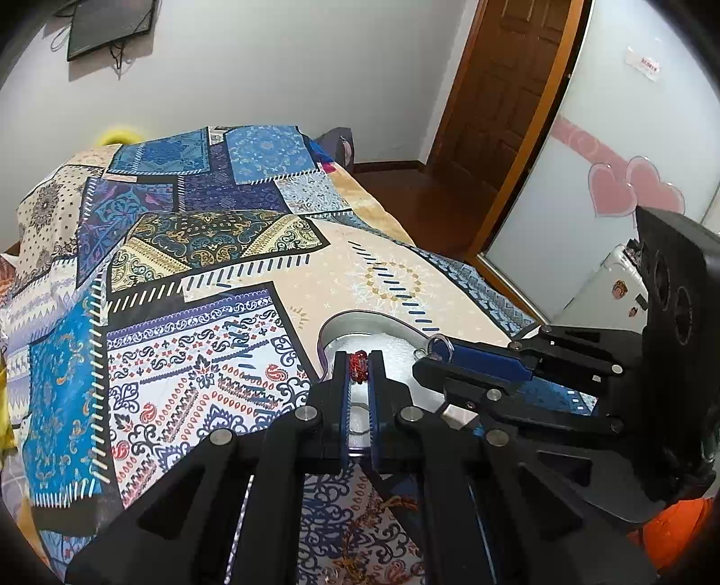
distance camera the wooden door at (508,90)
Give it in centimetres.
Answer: That's 122.0 centimetres.
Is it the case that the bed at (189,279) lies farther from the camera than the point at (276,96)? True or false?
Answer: False
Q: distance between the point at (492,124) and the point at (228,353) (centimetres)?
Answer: I get 194.3 centimetres.
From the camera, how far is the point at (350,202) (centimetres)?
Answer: That's 56.1 centimetres.
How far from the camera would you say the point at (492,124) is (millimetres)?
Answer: It's roughly 1436 millimetres from the lens.
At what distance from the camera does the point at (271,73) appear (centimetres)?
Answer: Estimated at 97.7 centimetres.
